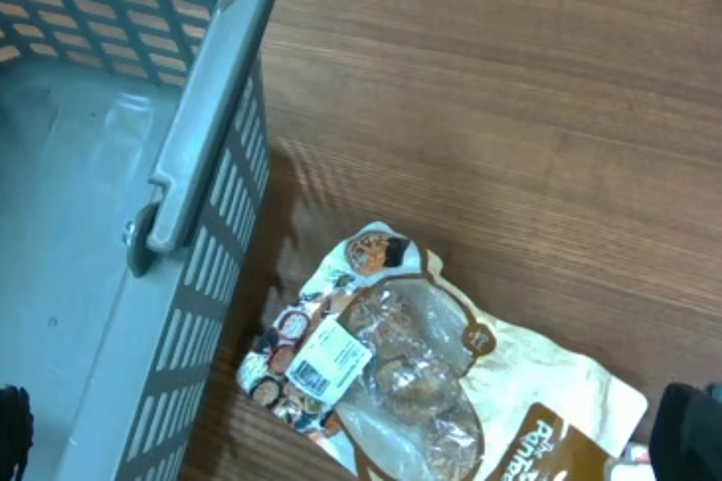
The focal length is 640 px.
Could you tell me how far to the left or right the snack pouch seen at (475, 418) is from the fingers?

9.0 centimeters right.

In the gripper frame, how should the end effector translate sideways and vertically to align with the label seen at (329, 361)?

0.3 centimeters left and 21.0 centimeters down.

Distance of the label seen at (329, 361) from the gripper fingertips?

Approximately 33.2 centimeters.

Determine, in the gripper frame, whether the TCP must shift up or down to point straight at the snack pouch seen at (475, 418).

Down.

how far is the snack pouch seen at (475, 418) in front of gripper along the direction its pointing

Approximately 22.9 centimeters.

